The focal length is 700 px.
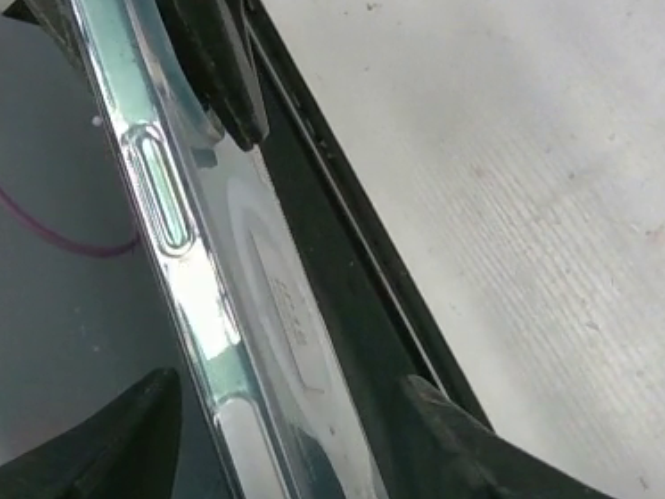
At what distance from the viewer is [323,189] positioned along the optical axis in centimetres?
47.1

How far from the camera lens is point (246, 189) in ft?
0.415

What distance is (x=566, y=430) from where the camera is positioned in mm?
361

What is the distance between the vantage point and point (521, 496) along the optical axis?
8.2cm

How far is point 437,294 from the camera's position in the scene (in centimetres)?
41.3

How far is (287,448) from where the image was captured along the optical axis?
9.2 centimetres

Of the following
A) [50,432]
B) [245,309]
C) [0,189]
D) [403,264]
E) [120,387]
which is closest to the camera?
[245,309]

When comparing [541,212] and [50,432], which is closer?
[541,212]

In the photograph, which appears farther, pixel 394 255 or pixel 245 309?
pixel 394 255

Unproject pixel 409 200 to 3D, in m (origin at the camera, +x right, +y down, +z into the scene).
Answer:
(0.046, -0.029, 0.431)

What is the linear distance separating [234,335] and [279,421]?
13 millimetres

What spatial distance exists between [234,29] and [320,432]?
76mm

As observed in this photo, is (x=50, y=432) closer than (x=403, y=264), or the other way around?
(x=403, y=264)

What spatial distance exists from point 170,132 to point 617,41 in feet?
1.068

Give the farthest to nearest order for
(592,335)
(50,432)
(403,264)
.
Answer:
(50,432), (403,264), (592,335)

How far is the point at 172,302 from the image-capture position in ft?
0.313

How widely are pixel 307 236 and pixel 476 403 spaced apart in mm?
159

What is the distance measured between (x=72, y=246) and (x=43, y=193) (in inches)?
2.94

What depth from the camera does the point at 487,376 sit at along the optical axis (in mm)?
390

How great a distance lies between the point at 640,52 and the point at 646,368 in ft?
0.509

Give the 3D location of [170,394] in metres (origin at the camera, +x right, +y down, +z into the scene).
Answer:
(-0.031, 0.027, 0.130)

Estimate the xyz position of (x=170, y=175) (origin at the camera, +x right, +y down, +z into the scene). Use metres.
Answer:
(-0.023, -0.010, 0.099)

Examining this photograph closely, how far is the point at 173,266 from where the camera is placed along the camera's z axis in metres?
0.096
